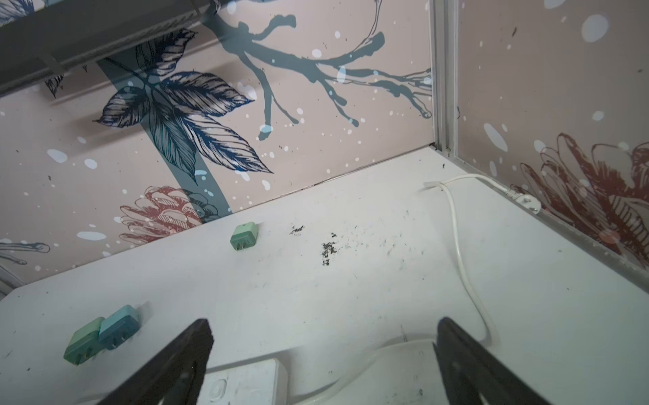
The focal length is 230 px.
Is the gripper to the left or right of the green plug @ [244, 238] in the image?
A) left
B) right
Answer:
B) right
Can you tell me which way the gripper should slide sideways to line up with the teal plug @ [120, 325]?
A) right
B) left
Answer:
B) left
If you start at the teal plug @ [120, 325] and move toward the green plug @ [244, 238] in the picture, do you go down or up?
A) down
B) up
Answer:
B) up
Would the fingertips move past the teal plug @ [120, 325] with the gripper advancing 80 mm?
A) No
B) Yes
Answer:
A) No
